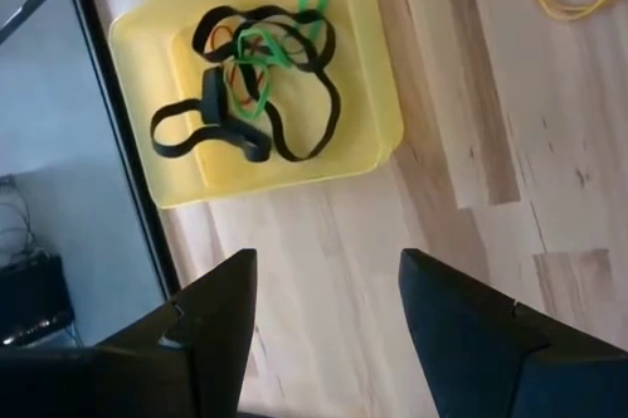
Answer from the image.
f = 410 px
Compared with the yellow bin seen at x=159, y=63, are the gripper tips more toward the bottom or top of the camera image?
bottom
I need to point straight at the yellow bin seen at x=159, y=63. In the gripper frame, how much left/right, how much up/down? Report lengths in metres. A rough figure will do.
left: 0.16 / up: 0.04
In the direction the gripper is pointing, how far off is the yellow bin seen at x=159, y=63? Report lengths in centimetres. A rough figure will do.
36
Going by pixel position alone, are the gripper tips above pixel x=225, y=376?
yes
